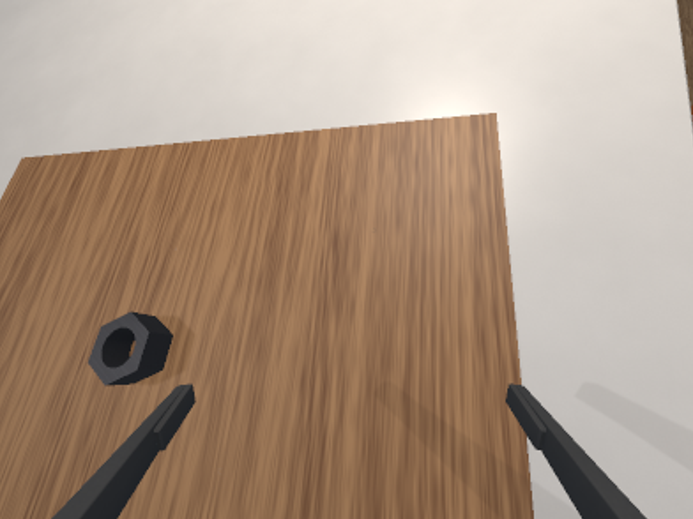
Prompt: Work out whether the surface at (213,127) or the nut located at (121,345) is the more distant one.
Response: The surface at (213,127) sits farther back.

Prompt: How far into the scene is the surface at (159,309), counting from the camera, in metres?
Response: 0.188 metres from the camera.

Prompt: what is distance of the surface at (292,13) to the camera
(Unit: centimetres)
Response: 25.1 centimetres, roughly.

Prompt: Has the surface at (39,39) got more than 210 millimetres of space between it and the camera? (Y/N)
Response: Y

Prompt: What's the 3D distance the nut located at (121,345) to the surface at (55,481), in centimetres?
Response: About 7.3 centimetres apart.

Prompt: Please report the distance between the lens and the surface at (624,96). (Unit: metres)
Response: Close to 0.159 metres.

